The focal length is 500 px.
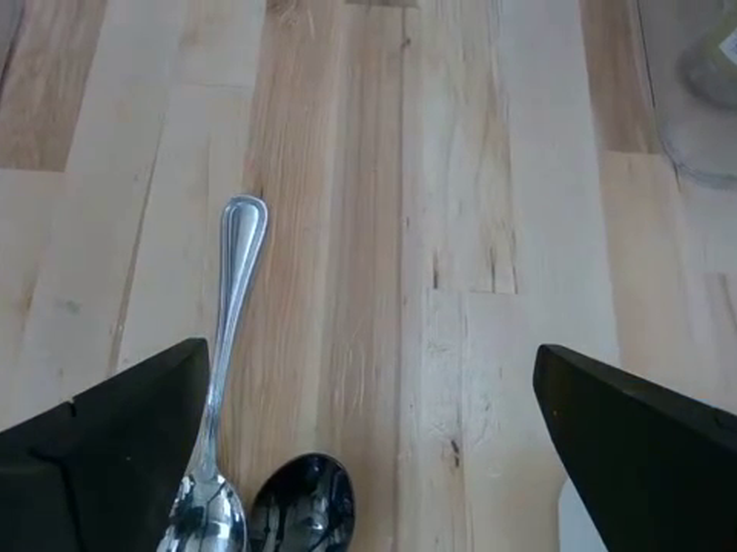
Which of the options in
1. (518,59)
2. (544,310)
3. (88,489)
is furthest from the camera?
(518,59)

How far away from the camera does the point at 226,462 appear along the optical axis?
199mm

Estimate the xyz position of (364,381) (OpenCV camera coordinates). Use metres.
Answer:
(-0.002, 0.045, 0.215)

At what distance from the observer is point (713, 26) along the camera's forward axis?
25.7 cm

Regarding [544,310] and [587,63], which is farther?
[587,63]

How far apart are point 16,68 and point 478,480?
303 mm

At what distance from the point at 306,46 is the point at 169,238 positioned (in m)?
0.128

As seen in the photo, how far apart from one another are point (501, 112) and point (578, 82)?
48 mm

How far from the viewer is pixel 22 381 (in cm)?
20.1

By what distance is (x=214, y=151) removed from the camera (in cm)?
24.2

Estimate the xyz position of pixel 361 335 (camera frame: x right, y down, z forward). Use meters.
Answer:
(-0.003, 0.026, 0.221)

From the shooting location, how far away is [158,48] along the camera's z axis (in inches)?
10.19

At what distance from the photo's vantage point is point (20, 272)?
215mm

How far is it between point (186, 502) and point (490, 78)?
247 mm

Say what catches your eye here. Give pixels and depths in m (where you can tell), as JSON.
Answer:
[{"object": "dark spoon", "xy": [303, 503], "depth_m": 0.177}, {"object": "silver spoon", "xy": [214, 382]}]

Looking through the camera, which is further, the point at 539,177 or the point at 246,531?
the point at 539,177

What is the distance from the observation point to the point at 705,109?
0.274 m

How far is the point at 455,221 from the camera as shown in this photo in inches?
9.52
